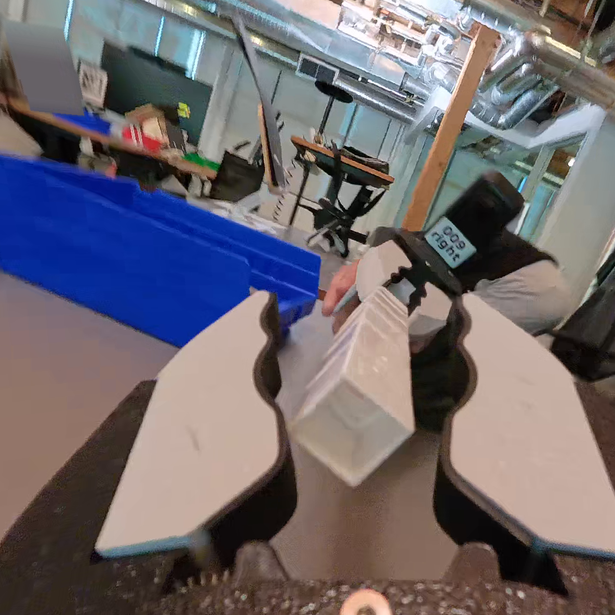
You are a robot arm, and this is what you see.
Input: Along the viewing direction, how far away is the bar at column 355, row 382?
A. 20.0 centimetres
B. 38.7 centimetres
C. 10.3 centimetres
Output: C.
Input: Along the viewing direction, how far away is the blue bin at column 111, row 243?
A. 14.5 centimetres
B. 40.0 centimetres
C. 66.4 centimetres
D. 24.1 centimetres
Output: B.
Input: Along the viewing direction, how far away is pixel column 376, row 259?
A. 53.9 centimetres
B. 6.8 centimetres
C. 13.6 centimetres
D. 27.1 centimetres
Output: D.
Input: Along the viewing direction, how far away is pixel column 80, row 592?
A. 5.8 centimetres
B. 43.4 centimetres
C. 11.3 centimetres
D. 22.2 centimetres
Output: A.
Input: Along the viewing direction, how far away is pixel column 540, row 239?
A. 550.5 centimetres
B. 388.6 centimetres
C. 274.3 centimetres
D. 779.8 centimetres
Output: B.
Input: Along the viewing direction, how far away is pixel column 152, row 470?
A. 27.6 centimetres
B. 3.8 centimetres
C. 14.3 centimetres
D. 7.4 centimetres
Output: D.
